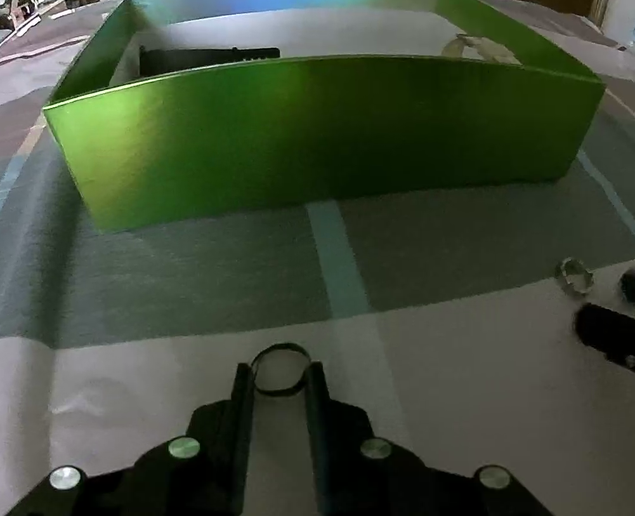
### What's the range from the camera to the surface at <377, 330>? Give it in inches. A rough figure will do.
6 inches

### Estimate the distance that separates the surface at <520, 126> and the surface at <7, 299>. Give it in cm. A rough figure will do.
26 centimeters

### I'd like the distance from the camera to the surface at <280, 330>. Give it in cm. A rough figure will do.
14 centimeters

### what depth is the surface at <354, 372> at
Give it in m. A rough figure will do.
0.13 meters

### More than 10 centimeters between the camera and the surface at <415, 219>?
yes

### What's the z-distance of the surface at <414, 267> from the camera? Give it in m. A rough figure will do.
0.16 meters

